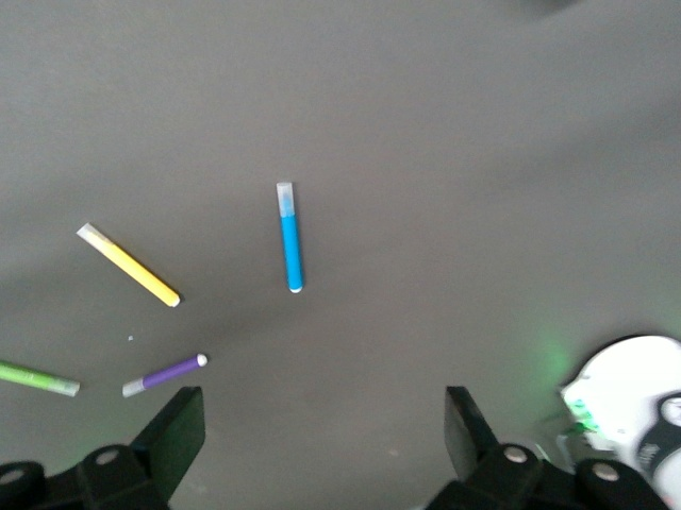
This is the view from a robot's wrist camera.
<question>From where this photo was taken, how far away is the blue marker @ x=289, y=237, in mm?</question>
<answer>Around 460 mm.</answer>
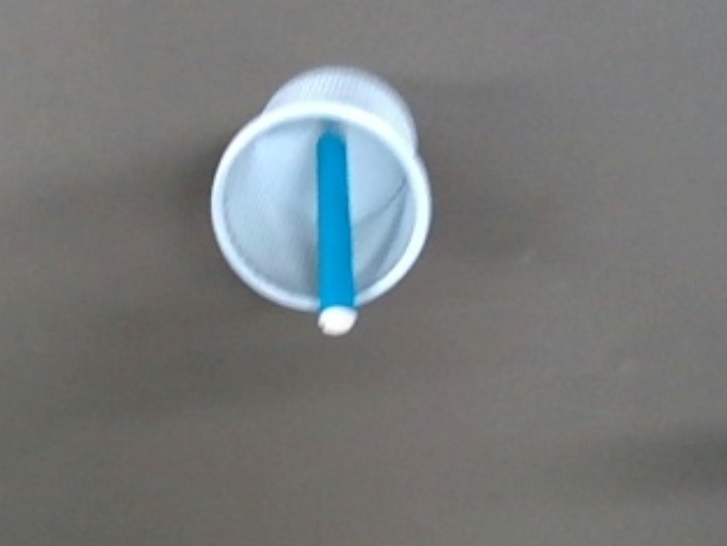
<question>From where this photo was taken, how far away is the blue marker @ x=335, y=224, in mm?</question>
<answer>Around 393 mm.</answer>
